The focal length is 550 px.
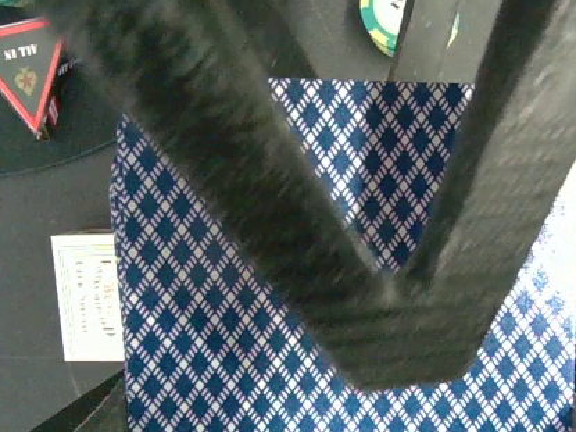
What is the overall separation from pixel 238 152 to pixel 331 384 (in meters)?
0.04

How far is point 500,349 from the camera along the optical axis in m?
0.07

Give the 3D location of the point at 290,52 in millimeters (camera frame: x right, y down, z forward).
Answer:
(1, -36, 118)

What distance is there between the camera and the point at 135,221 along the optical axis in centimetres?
7.6

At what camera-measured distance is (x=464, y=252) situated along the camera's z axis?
5.6 centimetres

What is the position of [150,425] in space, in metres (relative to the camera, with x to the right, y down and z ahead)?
(-0.019, 0.030, 0.081)

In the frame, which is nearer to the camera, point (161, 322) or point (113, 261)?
point (161, 322)

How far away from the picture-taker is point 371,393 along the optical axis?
0.08 m

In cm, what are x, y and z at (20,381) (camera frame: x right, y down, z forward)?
(-15.0, 9.3, 32.3)

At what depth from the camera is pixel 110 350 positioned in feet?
0.94

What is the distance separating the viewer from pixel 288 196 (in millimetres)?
53

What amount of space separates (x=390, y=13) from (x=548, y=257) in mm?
187

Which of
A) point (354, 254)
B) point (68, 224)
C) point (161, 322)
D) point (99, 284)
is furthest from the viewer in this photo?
point (68, 224)

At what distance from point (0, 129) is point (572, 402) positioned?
308 millimetres

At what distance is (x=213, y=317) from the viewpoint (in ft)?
0.26

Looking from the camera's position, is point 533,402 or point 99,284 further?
point 99,284

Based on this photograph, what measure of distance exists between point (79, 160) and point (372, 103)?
25.4 cm

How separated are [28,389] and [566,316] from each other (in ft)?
1.05

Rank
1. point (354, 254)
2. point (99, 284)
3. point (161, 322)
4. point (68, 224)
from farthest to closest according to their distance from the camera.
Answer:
point (68, 224) > point (99, 284) > point (161, 322) > point (354, 254)

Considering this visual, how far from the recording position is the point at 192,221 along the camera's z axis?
0.08 metres

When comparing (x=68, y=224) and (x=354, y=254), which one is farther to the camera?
(x=68, y=224)

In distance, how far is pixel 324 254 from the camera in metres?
0.06
